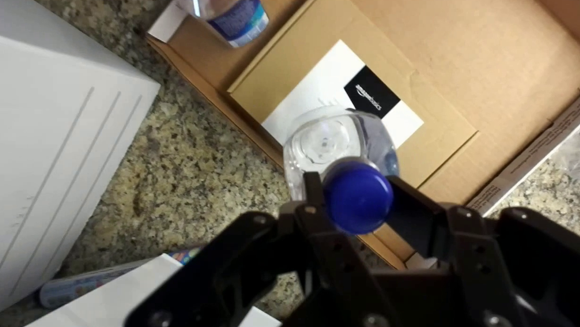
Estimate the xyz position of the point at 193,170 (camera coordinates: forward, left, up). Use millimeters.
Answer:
(433, 120, -8)

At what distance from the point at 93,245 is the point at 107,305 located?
0.595ft

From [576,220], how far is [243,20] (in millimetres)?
439

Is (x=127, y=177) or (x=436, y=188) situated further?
(x=127, y=177)

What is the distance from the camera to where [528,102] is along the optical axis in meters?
0.390

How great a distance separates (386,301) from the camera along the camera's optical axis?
7.5cm

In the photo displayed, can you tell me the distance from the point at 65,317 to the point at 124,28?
12.53 inches

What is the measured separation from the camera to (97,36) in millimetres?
420

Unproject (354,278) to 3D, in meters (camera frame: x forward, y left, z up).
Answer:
(0.084, -0.016, -0.028)

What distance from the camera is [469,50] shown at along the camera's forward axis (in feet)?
1.268

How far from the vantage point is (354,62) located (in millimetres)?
373

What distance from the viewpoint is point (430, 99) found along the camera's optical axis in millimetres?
373

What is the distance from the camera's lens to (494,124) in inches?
15.59

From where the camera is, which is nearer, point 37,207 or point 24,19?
point 24,19

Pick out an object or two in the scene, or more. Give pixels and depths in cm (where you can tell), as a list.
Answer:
- speckled granite bench (177, 172): 43.5 cm
- clear plastic bottle (326, 144)
- shallow brown cardboard tray (469, 36): 38.4 cm

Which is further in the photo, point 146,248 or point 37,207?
point 146,248

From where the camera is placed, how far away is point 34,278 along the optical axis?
0.412 metres

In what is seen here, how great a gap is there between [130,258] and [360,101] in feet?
1.162
